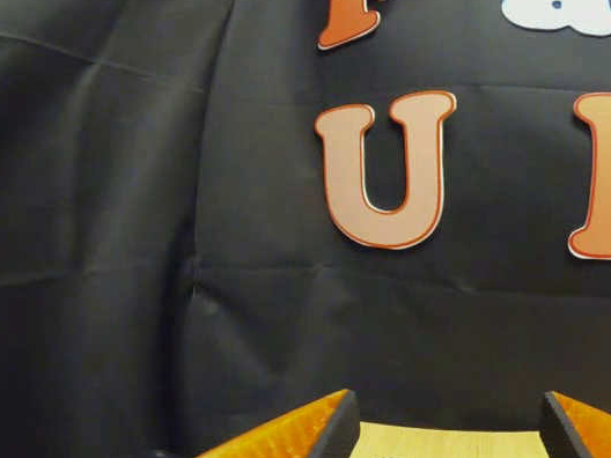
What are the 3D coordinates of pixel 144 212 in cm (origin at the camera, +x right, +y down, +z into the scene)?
(-36.9, -4.2, 77.4)

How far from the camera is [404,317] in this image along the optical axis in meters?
0.707

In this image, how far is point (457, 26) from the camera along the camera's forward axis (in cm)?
63.6

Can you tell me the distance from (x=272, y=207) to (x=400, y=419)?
0.608 metres

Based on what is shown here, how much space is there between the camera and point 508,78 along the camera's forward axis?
57.9cm

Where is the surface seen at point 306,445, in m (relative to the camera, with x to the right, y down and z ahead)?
(-0.007, 0.082, 0.108)

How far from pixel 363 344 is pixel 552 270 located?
0.432 m

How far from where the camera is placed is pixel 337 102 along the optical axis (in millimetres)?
801

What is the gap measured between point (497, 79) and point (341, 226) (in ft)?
1.530

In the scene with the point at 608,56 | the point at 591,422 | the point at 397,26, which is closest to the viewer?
the point at 591,422

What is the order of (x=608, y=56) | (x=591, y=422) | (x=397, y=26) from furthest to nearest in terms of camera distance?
(x=397, y=26) → (x=608, y=56) → (x=591, y=422)

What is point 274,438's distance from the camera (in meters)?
0.112

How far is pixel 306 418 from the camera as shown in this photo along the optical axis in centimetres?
12.9

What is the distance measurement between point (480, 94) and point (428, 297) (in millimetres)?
468

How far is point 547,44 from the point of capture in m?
0.531

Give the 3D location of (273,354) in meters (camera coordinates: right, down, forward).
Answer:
(-0.096, 0.335, 0.858)

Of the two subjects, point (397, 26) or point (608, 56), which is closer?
point (608, 56)

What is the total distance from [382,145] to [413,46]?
10.37 inches

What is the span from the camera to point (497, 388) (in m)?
0.593

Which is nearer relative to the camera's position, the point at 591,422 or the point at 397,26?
the point at 591,422

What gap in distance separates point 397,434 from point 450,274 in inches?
16.11

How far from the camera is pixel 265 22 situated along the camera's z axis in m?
0.857

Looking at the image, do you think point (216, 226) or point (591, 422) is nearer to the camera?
point (591, 422)
